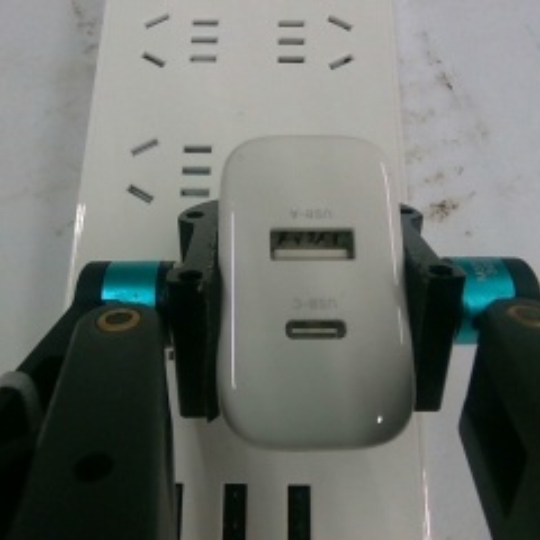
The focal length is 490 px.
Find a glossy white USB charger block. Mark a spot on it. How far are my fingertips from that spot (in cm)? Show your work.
Where the fingertips would meet: pixel (295, 297), depth ≈ 11.2 cm
Glossy white USB charger block: pixel (316, 298), depth ≈ 9.2 cm
Forward = object depth - fingertip depth = 9.2 - 11.2 = -2.0 cm
Right of the fingertips ≈ 0.2 cm
Down from the fingertips ≈ -0.1 cm
Distance = sqrt(forward^2 + right^2 + down^2) = sqrt((-2.0)^2 + 0.2^2 + (-0.1)^2) = 2.0 cm
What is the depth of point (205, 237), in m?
0.099
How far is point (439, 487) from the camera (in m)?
0.134
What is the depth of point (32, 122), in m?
0.167
